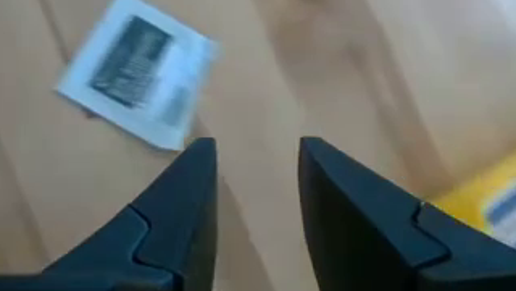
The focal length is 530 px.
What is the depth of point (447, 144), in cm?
25.0
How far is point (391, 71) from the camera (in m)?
0.252
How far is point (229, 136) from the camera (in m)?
0.224
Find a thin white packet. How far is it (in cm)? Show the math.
Location: (137, 68)
Edges: (88, 40), (197, 100)
Size in pixels = √((197 - 88)² + (100 - 40)²) = 124 px
True size ≈ 5.2 cm
Distance = focal length × true size / size in pixels = 530 × 5.2 / 124 = 22.2 cm
